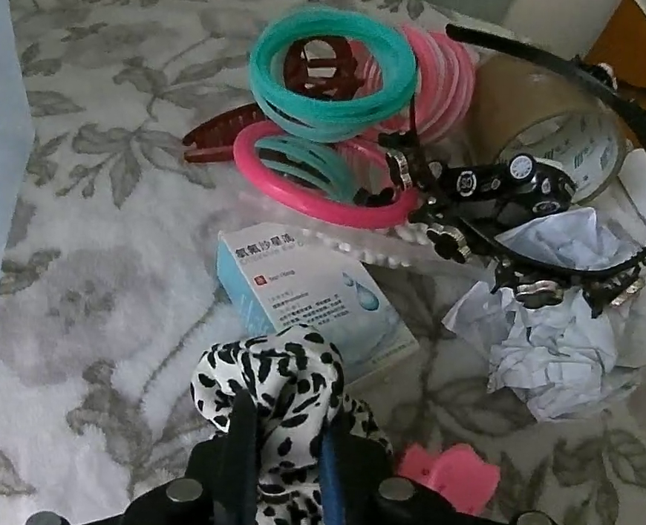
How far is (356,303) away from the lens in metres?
0.161

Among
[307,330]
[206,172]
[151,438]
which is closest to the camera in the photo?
[307,330]

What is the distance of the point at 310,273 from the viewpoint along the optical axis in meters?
0.163

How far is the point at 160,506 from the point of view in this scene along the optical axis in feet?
0.229

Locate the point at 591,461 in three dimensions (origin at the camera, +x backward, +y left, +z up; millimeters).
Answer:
(-172, -128, -89)

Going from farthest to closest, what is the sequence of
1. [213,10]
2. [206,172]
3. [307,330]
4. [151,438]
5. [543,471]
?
[213,10]
[206,172]
[543,471]
[151,438]
[307,330]

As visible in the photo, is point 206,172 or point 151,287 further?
point 206,172

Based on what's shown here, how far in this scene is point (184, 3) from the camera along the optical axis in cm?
29.0

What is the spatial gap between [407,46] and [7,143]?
0.194 meters

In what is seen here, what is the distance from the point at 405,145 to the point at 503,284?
0.208 feet

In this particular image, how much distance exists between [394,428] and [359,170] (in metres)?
0.106

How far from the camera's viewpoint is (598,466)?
0.171 meters

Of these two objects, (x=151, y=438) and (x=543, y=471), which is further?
(x=543, y=471)

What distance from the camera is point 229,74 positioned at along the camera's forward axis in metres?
0.253

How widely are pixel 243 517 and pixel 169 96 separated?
0.740 feet

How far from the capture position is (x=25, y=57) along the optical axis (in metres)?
0.235

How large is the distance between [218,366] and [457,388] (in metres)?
0.104

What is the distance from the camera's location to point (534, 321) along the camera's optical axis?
15.3 cm

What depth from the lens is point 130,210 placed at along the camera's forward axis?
19.1cm

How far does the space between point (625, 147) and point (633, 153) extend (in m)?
0.115

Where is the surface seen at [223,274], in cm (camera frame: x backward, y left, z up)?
(-17.3, 3.8, -0.4)

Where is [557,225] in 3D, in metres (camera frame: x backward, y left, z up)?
(-0.165, -0.094, 0.016)
